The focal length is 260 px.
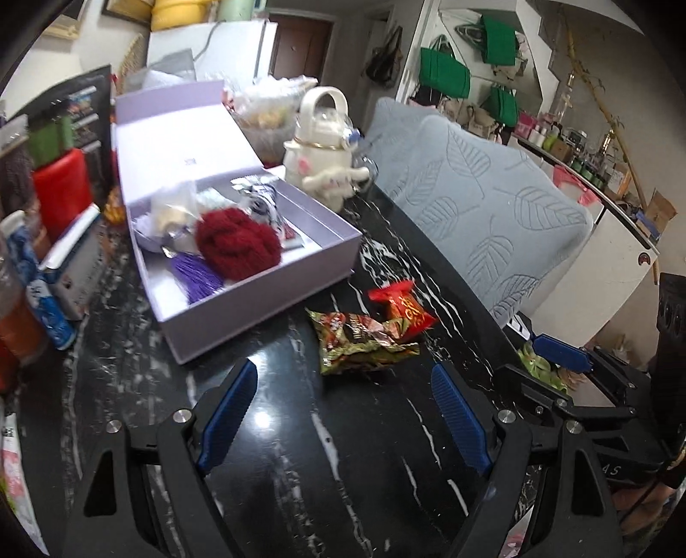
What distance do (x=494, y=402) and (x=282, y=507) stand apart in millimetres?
227

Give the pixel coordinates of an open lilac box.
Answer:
(266, 296)

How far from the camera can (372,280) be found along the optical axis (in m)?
0.323

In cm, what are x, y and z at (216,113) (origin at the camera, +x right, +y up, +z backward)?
(-23.7, 33.5, -37.4)

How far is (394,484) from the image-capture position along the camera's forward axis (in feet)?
0.533

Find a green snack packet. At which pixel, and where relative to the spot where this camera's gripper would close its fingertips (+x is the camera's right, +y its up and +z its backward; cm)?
(360, 344), offset (1.5, -0.7, -7.2)

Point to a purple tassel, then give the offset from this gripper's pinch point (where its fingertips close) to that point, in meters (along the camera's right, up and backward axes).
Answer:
(195, 277), offset (-0.157, 0.049, -0.122)

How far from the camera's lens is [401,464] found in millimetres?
176

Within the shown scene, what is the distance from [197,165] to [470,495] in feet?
1.685

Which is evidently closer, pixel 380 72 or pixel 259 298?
pixel 259 298

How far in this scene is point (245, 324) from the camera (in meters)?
0.234

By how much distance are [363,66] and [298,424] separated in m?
3.199

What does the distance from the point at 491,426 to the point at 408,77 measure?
2146 millimetres

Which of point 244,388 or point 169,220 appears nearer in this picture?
point 244,388

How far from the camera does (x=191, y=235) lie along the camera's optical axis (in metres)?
0.259

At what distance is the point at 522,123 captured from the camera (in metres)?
1.132

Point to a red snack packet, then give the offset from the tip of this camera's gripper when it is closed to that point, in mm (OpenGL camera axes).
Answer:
(405, 307), offset (65, 18, -130)

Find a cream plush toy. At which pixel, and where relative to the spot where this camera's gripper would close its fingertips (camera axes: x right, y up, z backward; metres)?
[334, 180], offset (-0.009, 0.178, -0.193)

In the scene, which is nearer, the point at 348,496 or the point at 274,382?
the point at 348,496

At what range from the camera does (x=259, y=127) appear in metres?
0.456

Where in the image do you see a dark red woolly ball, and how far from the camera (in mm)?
[238, 245], 238 mm

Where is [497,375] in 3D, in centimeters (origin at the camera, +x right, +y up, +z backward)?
(9.3, -5.0, -13.0)

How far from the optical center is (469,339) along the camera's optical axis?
28.6 centimetres
